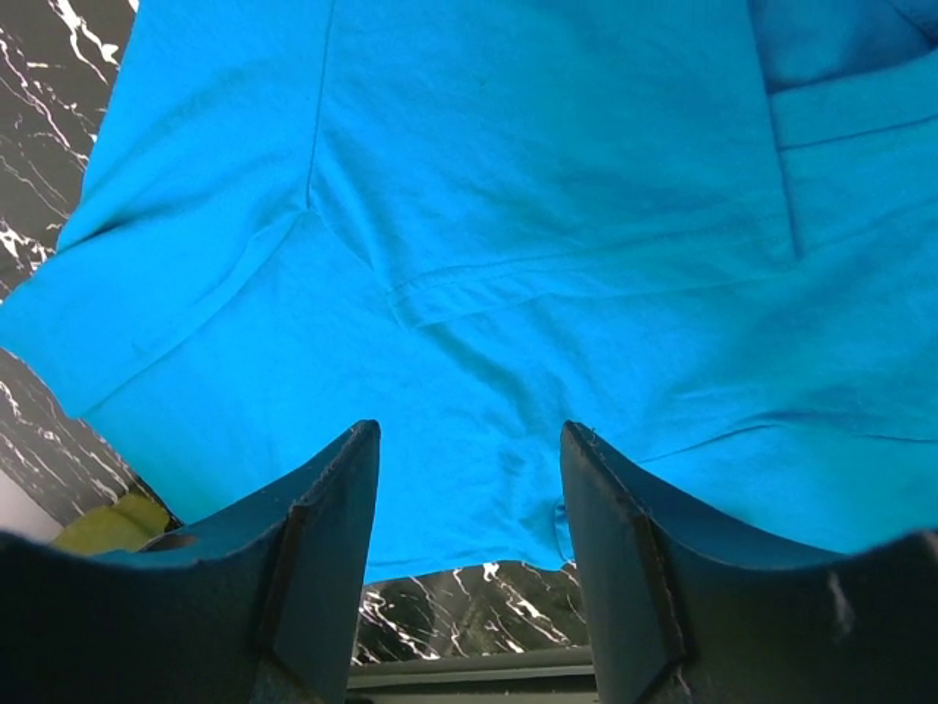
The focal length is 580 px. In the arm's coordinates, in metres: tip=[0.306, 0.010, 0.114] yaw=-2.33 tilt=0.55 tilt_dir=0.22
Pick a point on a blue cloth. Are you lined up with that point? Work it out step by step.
Blue cloth: pixel (466, 223)
Where the gripper would land: (583, 286)
Offset right in the image ≈ -0.051 m
Offset up in the image ≈ 0.018 m
Image right, in the arm's axes = (cos(yaw), sin(yaw)) = (cos(-2.33), sin(-2.33)) = (-0.688, -0.725)
Image up, in the arm's axes = (-sin(yaw), cos(yaw)) = (0.725, -0.688)
Move = offset right × image right + offset up × image up = -0.051 × (-0.688, -0.725) + 0.018 × (0.725, -0.688) = (0.048, 0.025) m
New position = tip + move = (0.306, 0.010) + (0.048, 0.025) = (0.354, 0.035) m
Distance to move = √(0.048² + 0.025²) = 0.054 m
Lined up (within 0.02 m)? 0.054 ≥ 0.02, so no
